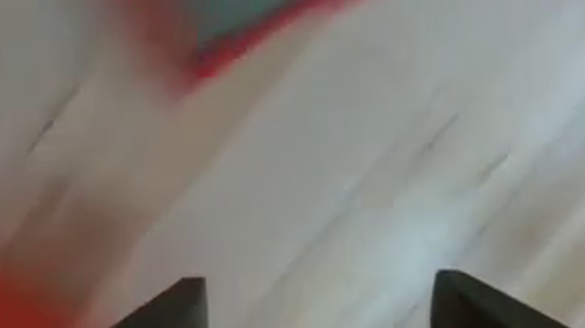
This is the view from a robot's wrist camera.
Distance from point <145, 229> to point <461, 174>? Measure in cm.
10.1

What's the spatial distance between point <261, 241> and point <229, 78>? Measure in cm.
5.1

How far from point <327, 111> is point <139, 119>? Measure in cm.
5.1

